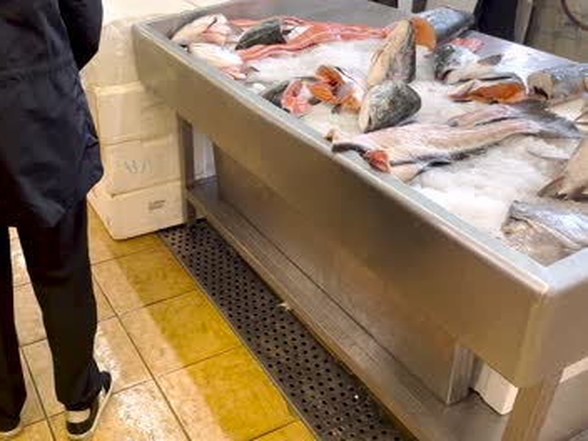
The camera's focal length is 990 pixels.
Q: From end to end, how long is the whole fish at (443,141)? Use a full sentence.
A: Along its longest axis, the whole fish at (443,141) measures 2.2 ft.
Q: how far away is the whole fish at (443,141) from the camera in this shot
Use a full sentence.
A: The camera depth at the whole fish at (443,141) is 9.0 ft.
